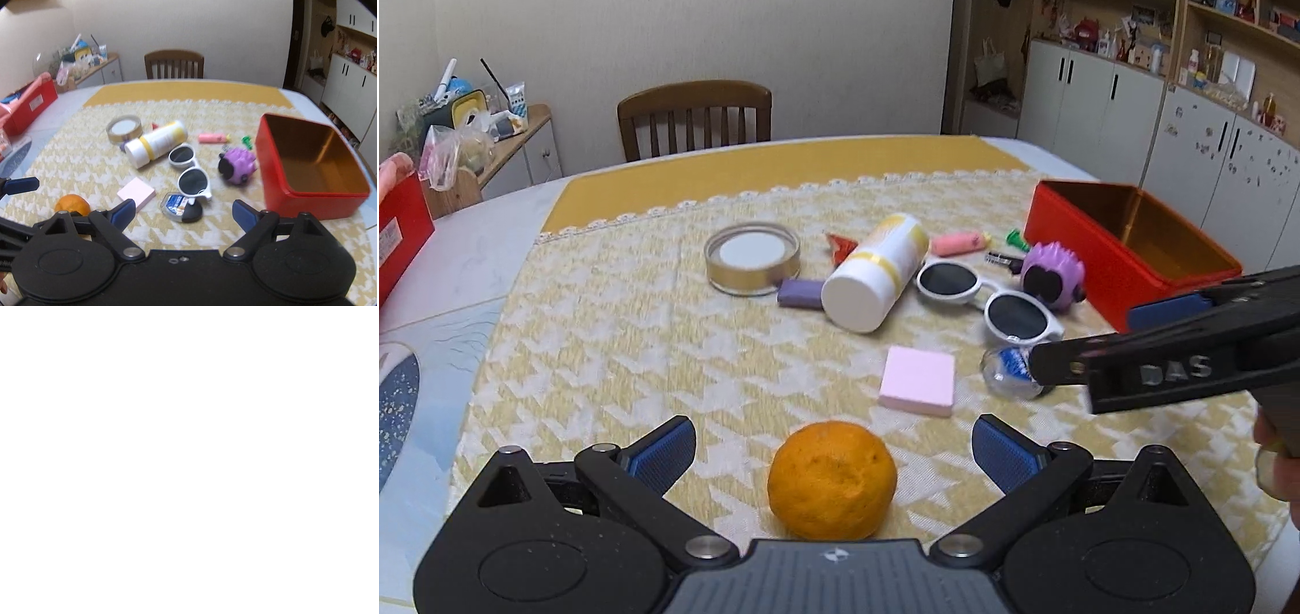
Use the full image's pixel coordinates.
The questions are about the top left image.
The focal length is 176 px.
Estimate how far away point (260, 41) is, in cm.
95.7
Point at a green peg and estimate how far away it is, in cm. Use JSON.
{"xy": [246, 141], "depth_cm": 32.1}
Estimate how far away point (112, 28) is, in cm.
91.7
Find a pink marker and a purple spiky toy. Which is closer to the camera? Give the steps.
Pink marker: at (212, 138), depth ~ 32.2 cm
Purple spiky toy: at (236, 167), depth ~ 23.3 cm
Comparison: 23.3 < 32.2
Closer: purple spiky toy
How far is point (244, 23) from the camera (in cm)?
87.9
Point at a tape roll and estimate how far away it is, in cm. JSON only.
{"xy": [124, 130], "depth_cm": 33.5}
